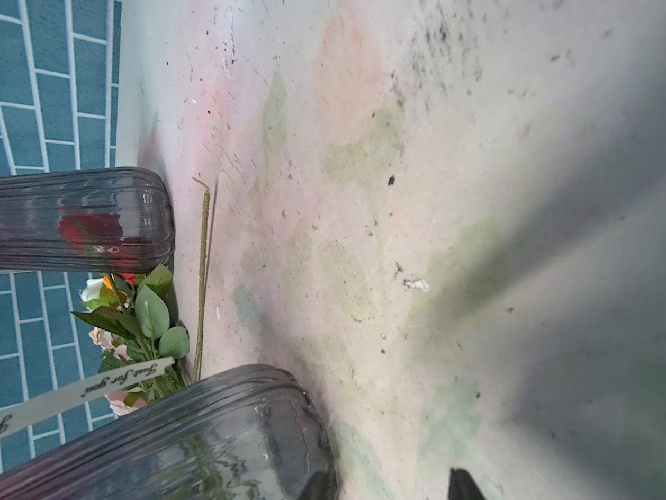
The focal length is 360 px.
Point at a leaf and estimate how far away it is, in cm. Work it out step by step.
Position in the image: (151, 310)
Edge pixels: (142, 285), (159, 337)
Size in pixels = sqrt((159 - 142)^2 + (337 - 285)^2) = 55 px
Real size ≈ 5.5 cm
Distance = focal length * real size / size in pixels = 360 * 5.5 / 55 = 36.0 cm
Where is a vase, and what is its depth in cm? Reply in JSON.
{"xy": [84, 220], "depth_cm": 32.9}
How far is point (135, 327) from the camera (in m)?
0.384
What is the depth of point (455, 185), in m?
0.113
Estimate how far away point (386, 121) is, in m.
0.132
